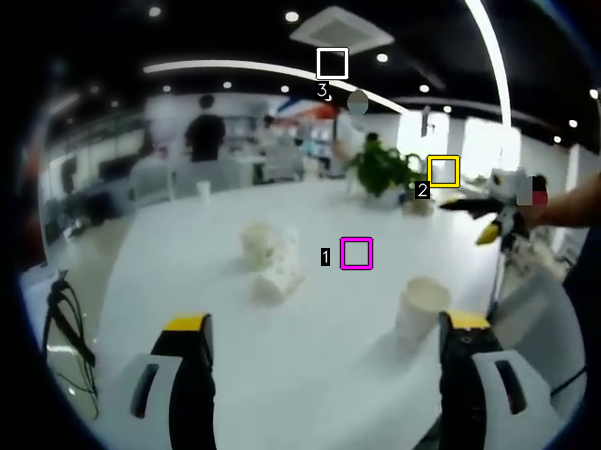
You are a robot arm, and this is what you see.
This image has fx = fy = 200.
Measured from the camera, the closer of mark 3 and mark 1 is mark 1.
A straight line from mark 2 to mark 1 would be 525 centimeters long.
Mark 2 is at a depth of 442 centimeters.
